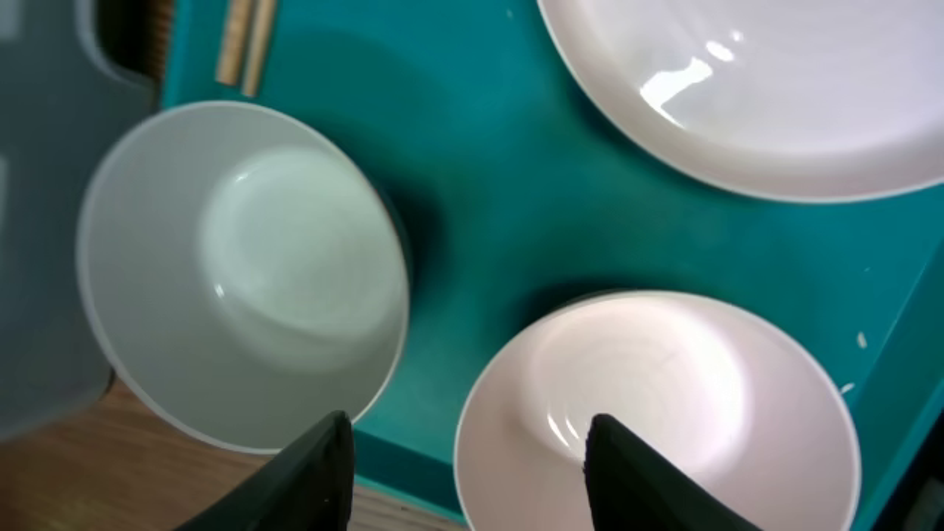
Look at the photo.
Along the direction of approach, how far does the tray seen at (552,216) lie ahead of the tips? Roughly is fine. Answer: 11 cm
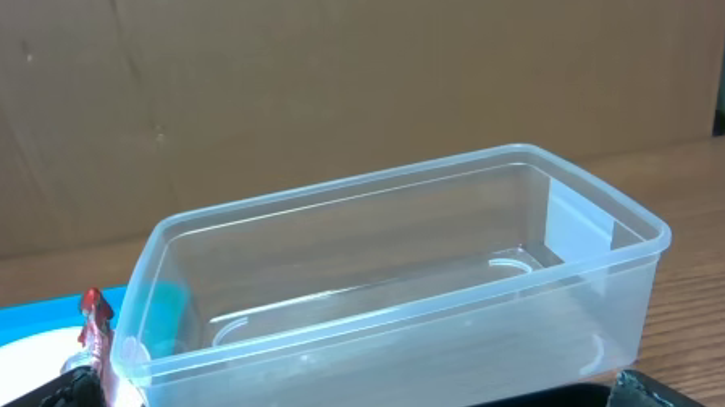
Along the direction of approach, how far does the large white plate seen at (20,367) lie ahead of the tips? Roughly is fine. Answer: 24 cm
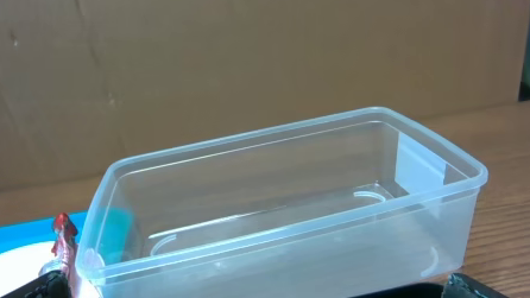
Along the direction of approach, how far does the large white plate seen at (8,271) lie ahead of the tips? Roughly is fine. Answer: 24 cm
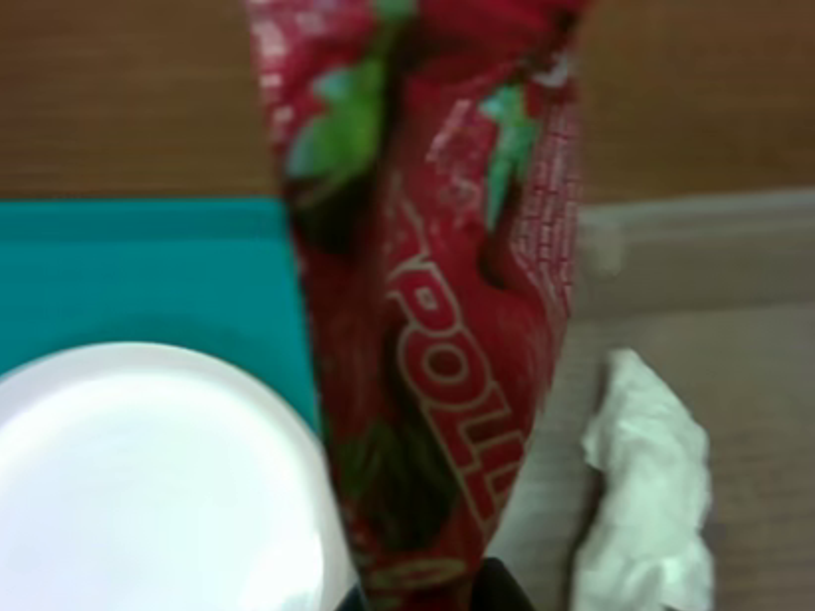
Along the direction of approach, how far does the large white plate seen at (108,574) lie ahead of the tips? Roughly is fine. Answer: 13 cm
